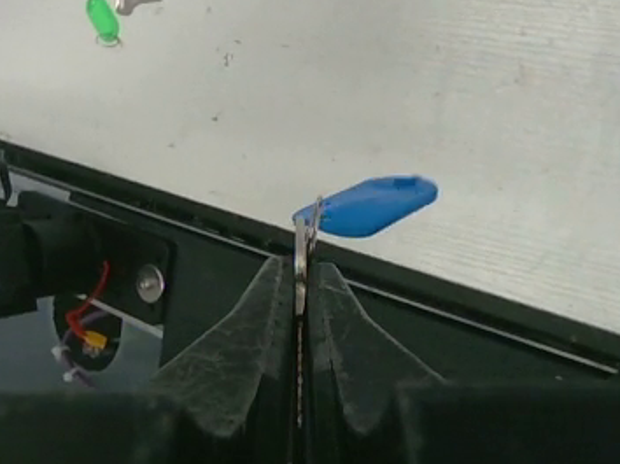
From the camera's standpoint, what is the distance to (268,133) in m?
0.48

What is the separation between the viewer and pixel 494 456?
0.105ft

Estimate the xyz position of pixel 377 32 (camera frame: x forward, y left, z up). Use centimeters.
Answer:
(42.2, -4.2, 12.4)

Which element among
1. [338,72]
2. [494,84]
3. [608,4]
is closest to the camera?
[608,4]

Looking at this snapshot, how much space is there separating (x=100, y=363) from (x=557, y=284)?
386 mm

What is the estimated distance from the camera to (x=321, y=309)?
11.3 centimetres

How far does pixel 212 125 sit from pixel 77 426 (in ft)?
1.59

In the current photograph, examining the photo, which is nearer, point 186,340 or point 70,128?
point 186,340

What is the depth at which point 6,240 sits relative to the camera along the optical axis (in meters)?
0.48

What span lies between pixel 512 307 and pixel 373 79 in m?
0.16

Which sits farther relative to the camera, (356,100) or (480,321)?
(356,100)

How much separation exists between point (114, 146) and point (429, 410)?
563 mm

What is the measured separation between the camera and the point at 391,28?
0.42m

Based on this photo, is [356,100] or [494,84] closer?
[494,84]

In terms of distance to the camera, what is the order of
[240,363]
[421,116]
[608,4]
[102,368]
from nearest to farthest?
1. [240,363]
2. [608,4]
3. [421,116]
4. [102,368]

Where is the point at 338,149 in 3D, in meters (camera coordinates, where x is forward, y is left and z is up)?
(0.445, -0.019, 0.054)

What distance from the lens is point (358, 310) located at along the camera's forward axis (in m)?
0.11

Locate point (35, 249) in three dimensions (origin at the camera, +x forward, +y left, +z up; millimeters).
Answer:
(522, 207, -13)

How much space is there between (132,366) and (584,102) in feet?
1.32

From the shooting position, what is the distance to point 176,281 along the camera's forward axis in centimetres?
53.6

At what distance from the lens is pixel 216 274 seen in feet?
1.68

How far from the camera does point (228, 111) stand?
0.49 metres

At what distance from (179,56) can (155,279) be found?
173 millimetres
